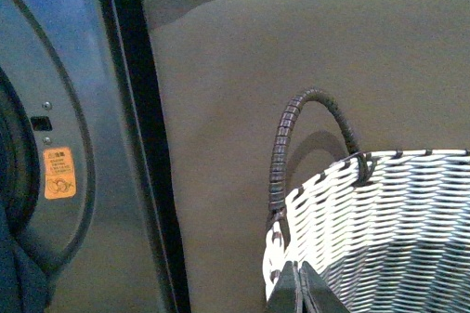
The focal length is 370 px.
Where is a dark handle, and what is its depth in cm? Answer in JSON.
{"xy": [318, 95], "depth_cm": 31.7}
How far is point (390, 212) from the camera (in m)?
0.429
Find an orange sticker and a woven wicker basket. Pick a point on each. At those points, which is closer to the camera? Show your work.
Orange sticker: at (59, 171), depth ≈ 41.1 cm
Woven wicker basket: at (431, 242), depth ≈ 45.8 cm
Depths: 41.1 < 45.8
Closer: orange sticker
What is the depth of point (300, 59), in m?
0.357
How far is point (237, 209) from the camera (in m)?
0.450
